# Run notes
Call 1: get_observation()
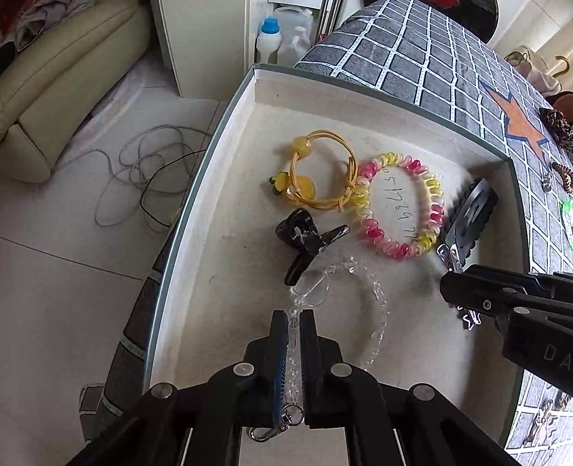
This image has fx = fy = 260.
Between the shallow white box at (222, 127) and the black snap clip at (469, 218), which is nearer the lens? The shallow white box
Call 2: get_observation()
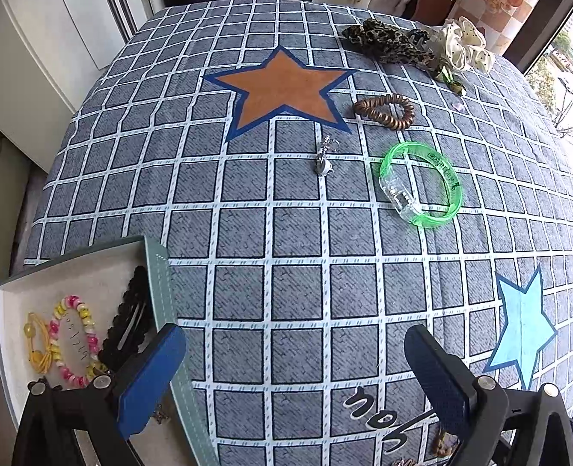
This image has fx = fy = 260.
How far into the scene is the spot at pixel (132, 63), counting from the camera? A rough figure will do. 265 millimetres
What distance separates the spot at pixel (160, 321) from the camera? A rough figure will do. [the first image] 99 millimetres
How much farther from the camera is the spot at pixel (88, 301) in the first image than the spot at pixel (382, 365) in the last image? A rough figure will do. 461 millimetres
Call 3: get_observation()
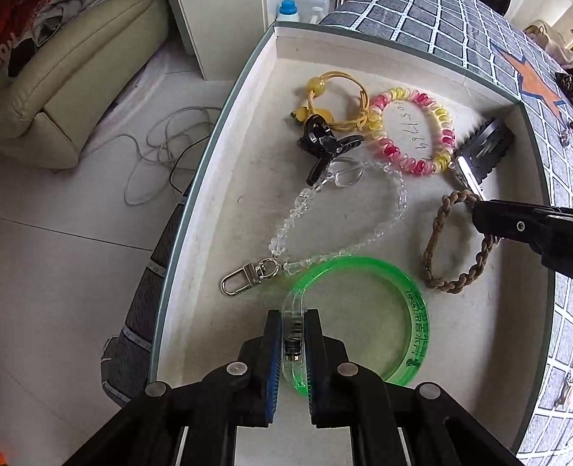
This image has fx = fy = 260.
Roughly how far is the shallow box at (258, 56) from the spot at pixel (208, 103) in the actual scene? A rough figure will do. 841 millimetres
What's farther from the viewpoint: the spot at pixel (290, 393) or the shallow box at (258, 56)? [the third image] The shallow box at (258, 56)
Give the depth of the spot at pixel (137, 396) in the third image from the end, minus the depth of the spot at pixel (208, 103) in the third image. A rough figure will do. -745 millimetres
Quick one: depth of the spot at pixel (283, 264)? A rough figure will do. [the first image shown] 141 millimetres
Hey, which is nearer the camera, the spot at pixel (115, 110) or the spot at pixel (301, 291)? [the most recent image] The spot at pixel (301, 291)
